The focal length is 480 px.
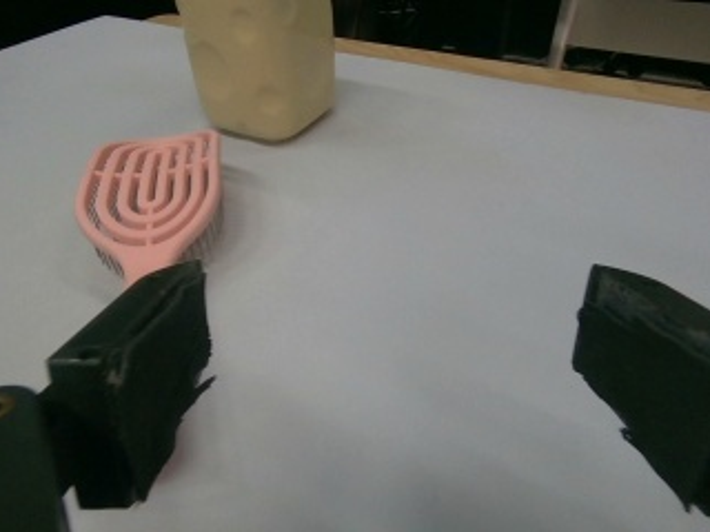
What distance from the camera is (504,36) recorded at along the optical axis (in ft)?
5.282

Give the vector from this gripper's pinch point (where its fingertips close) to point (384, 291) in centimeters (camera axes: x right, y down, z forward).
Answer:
(0.8, 0.6, 11.9)

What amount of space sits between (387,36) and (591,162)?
160.9cm

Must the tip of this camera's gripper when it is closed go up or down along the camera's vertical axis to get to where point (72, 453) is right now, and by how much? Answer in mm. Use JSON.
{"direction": "down", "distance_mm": 20}

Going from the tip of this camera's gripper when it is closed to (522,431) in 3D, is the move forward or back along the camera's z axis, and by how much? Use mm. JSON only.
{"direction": "forward", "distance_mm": 64}

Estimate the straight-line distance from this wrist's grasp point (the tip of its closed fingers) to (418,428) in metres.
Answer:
0.087

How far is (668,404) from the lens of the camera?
7.2 cm

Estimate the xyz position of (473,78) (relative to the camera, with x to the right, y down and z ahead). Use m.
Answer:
(0.103, -0.163, 0.422)

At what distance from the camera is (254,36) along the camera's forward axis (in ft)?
0.943

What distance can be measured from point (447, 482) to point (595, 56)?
1.935 metres

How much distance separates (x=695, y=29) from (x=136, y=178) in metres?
1.652

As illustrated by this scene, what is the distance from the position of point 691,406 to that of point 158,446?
0.256 feet

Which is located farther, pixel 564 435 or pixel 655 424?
pixel 564 435

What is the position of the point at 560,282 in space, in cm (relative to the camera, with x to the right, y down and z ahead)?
(9.7, 0.8, 23.1)

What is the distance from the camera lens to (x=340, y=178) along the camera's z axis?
30.7 cm

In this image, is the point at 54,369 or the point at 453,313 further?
the point at 453,313

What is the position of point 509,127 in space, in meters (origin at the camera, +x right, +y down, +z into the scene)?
(0.111, -0.100, 0.351)

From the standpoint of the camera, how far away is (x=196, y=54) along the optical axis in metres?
0.317

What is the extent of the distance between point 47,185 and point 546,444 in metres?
0.329

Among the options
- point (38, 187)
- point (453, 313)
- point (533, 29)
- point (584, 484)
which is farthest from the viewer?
point (533, 29)

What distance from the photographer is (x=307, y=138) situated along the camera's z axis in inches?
13.73

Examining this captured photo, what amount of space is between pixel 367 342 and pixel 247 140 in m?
0.206

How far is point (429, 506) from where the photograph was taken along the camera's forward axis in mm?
158

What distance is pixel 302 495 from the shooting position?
161 millimetres

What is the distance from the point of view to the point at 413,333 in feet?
0.694

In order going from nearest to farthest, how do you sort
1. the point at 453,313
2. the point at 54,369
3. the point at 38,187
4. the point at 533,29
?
the point at 54,369
the point at 453,313
the point at 38,187
the point at 533,29
